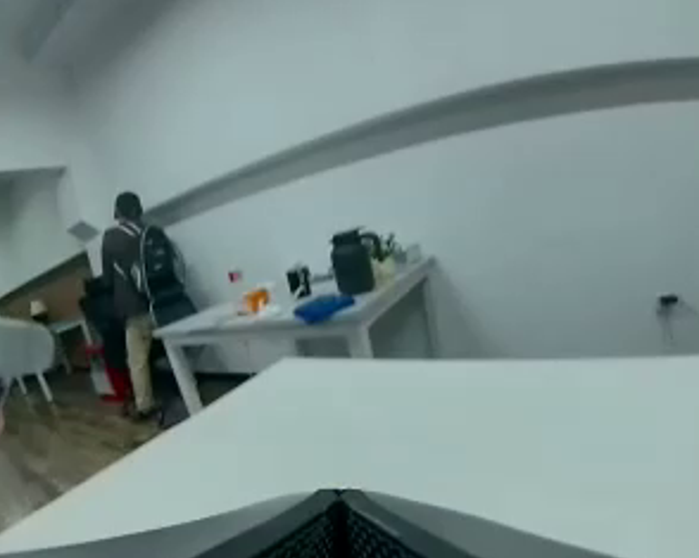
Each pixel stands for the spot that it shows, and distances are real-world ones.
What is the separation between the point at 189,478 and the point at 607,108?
1.687 meters

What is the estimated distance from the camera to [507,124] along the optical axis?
1355 mm

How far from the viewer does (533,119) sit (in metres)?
1.303

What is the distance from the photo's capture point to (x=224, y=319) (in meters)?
1.316

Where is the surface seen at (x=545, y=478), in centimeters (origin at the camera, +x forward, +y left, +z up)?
(24.7, -16.4, -16.2)

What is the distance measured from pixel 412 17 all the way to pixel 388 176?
70.4 centimetres

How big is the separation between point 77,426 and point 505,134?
3579 millimetres

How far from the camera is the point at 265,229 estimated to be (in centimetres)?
201.6

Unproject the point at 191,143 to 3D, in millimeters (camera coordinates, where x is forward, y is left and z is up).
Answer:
(2069, 958, 843)

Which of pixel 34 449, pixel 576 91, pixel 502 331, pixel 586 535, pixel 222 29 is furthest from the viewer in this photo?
pixel 34 449

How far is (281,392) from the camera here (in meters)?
0.529

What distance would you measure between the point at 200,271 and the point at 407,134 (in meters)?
1.598

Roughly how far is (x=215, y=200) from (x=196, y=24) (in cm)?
108.3

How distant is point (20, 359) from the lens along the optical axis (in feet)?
0.441

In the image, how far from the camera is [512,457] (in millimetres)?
283

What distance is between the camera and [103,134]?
8.159ft

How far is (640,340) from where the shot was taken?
1.265m

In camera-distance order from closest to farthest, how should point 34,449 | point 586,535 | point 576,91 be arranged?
point 586,535, point 576,91, point 34,449

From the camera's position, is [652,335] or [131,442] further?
[131,442]

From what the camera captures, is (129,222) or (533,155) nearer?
(533,155)

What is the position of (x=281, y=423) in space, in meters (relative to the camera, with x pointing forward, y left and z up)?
(0.438, 0.089, -0.188)

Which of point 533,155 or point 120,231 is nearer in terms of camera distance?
point 533,155

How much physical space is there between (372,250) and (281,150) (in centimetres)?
91.1
